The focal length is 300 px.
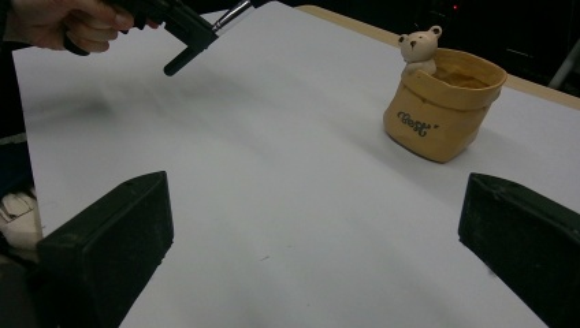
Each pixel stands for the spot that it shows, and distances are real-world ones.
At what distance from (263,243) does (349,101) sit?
216 millimetres

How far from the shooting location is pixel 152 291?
0.599ft

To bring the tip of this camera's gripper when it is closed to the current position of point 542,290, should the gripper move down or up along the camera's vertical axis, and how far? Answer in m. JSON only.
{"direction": "down", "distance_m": 0.021}

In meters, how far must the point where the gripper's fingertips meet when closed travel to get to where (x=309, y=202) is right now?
0.127

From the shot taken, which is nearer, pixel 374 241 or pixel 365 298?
pixel 365 298

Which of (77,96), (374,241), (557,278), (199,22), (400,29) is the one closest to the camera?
(557,278)

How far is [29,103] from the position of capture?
0.358 m

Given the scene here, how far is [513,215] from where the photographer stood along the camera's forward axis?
69 millimetres

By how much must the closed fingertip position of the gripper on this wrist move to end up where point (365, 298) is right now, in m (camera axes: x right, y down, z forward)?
(0.037, 0.075, 0.066)

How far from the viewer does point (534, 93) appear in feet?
1.305

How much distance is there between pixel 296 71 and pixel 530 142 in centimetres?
28.2

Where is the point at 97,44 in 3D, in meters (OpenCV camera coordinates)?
(-0.196, -0.122, 0.301)

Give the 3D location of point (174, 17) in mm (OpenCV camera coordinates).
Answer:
(-107, -137, 275)

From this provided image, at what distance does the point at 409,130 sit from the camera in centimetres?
26.8

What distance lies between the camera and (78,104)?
0.355 metres

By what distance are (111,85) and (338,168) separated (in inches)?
12.68

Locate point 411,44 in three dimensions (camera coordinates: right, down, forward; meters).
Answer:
(0.096, -0.095, 0.235)

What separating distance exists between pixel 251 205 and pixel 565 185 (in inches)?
10.41

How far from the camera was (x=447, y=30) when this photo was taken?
67.33 inches

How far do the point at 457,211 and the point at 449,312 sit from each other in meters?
0.085

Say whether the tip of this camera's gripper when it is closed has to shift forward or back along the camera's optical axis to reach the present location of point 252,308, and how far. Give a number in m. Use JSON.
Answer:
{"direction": "forward", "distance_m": 0.063}

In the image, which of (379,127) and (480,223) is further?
(379,127)

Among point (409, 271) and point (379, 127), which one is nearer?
point (409, 271)

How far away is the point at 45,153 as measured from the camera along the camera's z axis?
28.6cm

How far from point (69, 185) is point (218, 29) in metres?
0.195

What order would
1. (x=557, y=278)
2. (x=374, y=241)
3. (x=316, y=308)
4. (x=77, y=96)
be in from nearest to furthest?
1. (x=557, y=278)
2. (x=316, y=308)
3. (x=374, y=241)
4. (x=77, y=96)

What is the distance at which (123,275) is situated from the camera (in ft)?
0.216
